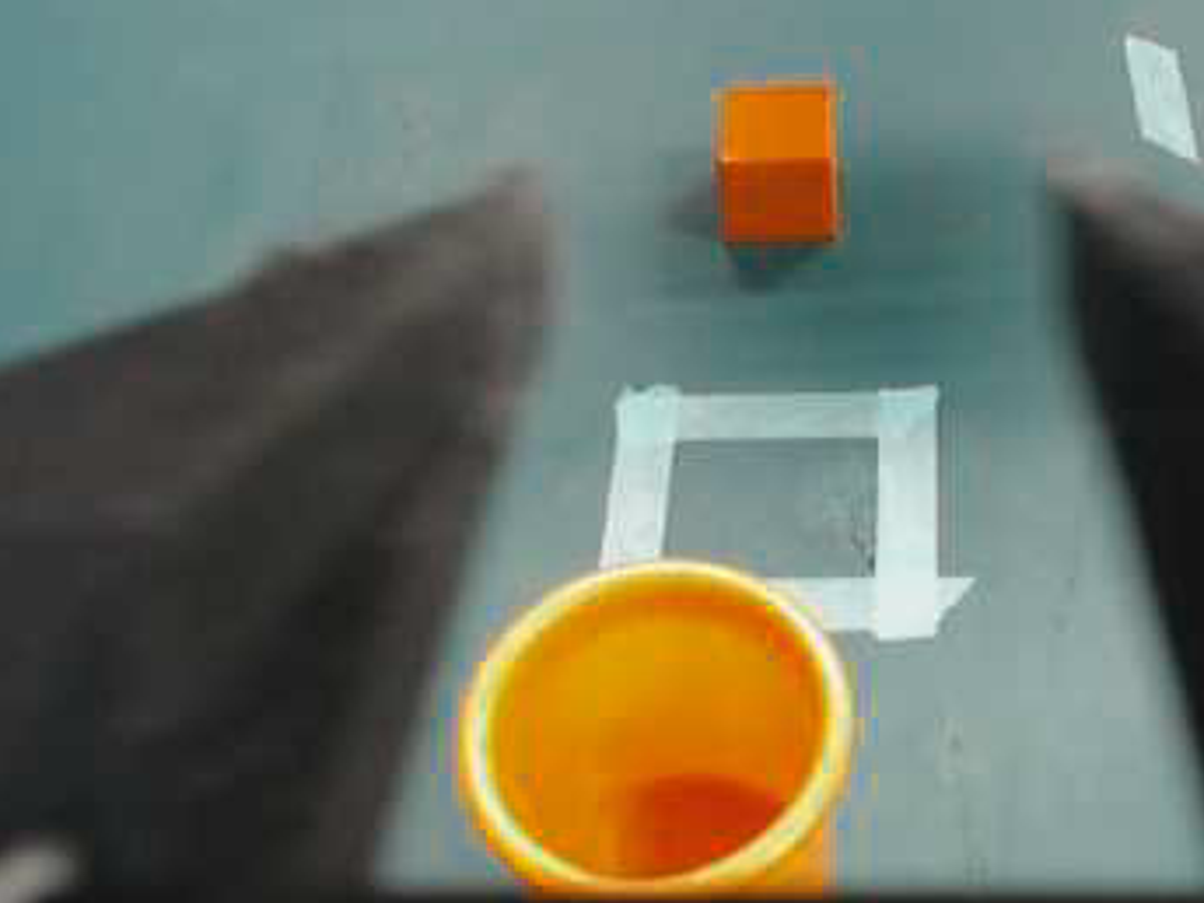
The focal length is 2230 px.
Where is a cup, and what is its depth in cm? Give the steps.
Pixel: (656, 736)
Edges: (460, 729), (852, 729)
Size in the image = 852 − 460 = 392 px
True size ≈ 5.6 cm
Depth = focal length × true size ÷ size in the image = 2230 × 5.6 ÷ 392 = 31.9 cm
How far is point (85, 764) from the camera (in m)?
0.089
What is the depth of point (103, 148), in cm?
51.5
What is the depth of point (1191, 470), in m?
0.132
